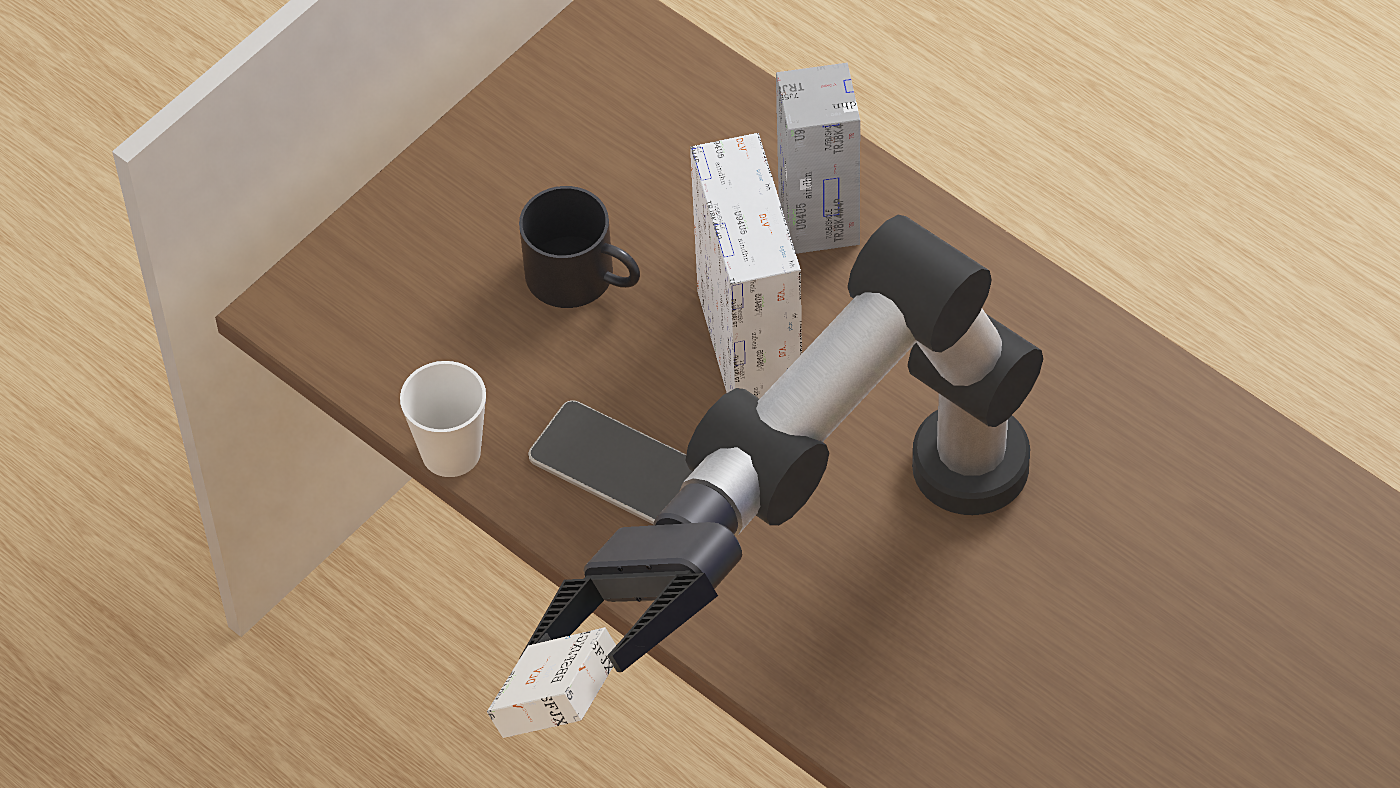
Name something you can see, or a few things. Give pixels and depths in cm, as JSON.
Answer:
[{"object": "box", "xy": [819, 157], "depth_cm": 374.7}, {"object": "mug", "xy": [570, 248], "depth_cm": 387.2}]

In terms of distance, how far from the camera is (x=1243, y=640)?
3.61 meters

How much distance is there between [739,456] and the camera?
3347 millimetres

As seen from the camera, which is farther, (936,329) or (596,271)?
(596,271)

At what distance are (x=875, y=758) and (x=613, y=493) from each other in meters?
0.36

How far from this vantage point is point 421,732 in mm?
4335

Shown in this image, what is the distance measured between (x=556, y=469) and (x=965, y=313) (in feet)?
1.70

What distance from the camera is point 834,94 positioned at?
12.229ft

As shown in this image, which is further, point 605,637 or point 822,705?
point 822,705

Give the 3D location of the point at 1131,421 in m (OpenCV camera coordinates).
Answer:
(0.396, 0.025, 3.748)

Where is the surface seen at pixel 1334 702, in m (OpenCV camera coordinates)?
(0.555, 0.270, 3.576)

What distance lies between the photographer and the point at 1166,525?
12.086 ft

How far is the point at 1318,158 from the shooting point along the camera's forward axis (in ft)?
15.51

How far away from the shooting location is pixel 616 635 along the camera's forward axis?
173.04 inches

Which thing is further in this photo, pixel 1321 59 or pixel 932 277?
pixel 1321 59

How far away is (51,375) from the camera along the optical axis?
4609 mm

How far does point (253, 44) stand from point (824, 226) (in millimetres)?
558

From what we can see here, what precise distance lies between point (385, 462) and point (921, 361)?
1033 mm
